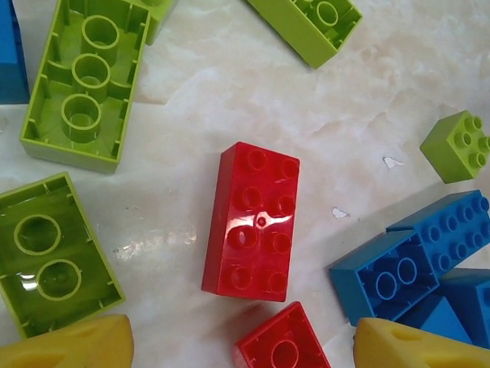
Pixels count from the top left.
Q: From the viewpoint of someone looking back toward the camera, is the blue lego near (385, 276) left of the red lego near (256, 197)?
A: yes
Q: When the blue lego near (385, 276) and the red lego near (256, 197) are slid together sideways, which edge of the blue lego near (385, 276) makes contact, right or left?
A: left
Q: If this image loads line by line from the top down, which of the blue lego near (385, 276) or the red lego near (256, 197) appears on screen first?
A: the red lego
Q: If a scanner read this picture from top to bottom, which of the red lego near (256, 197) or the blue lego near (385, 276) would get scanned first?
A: the red lego
